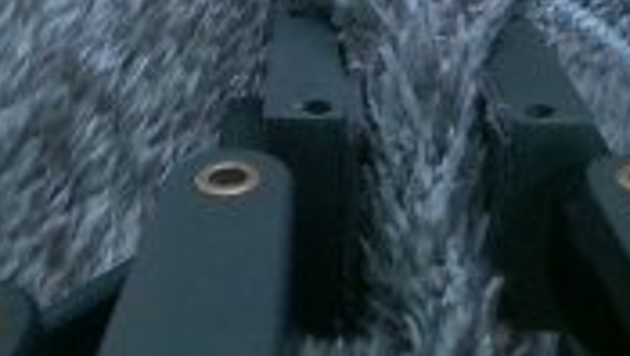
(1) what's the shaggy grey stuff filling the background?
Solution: it looks like a fluffy, long-pile fabric, maybe a rug or blanket.
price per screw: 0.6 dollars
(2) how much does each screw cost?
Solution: each screw costs 0.6 dollars.
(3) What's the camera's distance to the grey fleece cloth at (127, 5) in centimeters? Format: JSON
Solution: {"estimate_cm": 10.1}
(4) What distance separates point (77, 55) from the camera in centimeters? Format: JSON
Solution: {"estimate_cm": 10.0}
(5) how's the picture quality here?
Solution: it's dim and fairly blurry, with a cool bluish tint.
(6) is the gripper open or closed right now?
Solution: open, with a gap between the fingers
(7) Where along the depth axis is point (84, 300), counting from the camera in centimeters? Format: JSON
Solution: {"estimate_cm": 7.7}
